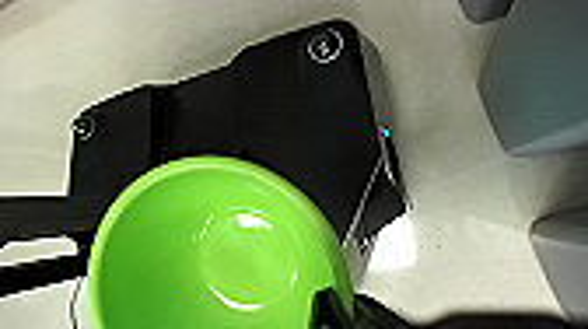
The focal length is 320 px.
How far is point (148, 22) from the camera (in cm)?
102.7
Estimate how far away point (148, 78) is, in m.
1.005
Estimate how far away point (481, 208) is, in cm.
65.1
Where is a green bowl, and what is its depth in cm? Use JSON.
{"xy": [218, 246], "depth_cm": 17.8}
